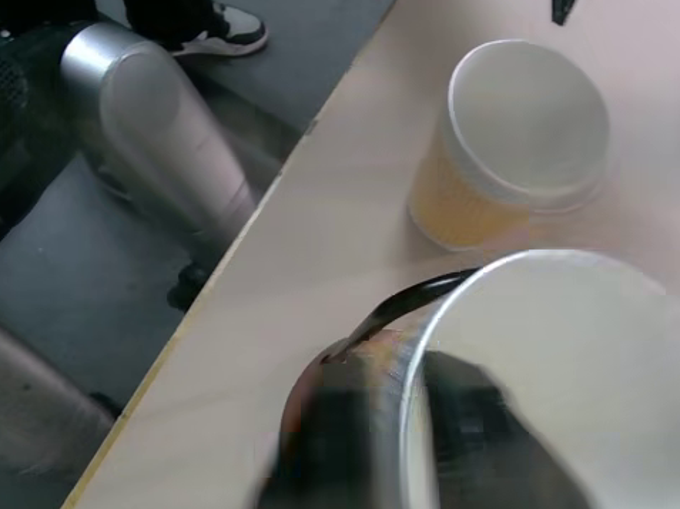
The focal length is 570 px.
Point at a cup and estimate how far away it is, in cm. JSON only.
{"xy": [519, 147], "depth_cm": 24.4}
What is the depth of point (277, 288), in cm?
27.7
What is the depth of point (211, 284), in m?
0.273
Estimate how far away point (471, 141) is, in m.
0.237
